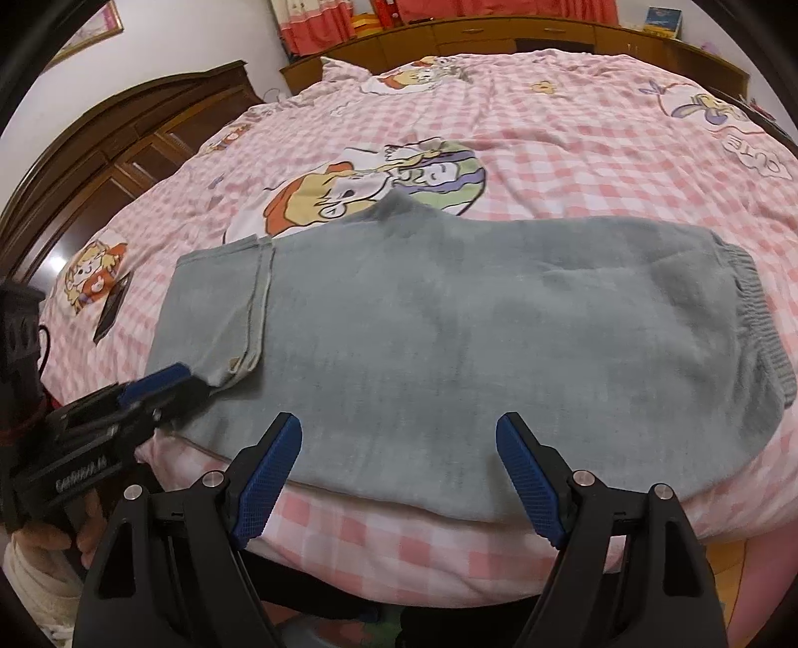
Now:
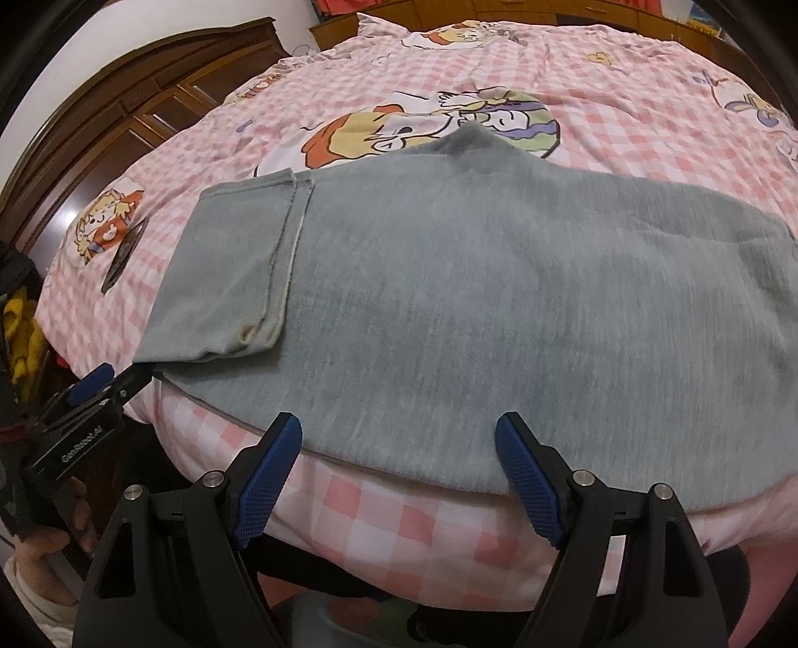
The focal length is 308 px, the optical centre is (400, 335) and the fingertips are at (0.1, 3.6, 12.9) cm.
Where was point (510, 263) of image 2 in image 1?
[416, 321]
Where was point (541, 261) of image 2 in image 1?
[441, 316]
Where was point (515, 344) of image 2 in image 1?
[416, 387]
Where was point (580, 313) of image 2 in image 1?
[469, 357]
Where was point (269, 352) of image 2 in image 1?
[249, 382]
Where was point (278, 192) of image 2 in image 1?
[247, 254]
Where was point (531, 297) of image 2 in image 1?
[430, 348]
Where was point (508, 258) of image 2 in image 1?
[416, 317]
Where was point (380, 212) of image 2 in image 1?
[322, 277]
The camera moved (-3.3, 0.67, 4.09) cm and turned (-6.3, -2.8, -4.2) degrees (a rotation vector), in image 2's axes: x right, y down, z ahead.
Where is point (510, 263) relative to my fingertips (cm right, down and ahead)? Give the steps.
Match in image 1: (416, 321)
Lens distortion: too large to triangulate
Depth ≈ 13.5 cm
Right of the camera ≈ 5.2 cm
Down from the camera ≈ -3.3 cm
Offset = (right, down, depth) − fingertips = (5.2, -3.3, 13.5) − (0.1, 3.6, 12.9) = (5.1, -6.9, 0.6) cm
Between the fingers? no
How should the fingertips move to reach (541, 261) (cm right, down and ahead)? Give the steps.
Match in image 1: (441, 316)
Lens distortion: too large to triangulate
Depth ≈ 13.1 cm
Right of the camera ≈ 6.7 cm
Down from the camera ≈ -3.5 cm
Offset = (right, down, depth) − fingertips = (6.7, -3.5, 13.1) − (0.1, 3.6, 12.9) = (6.6, -7.1, 0.2) cm
Between the fingers? no
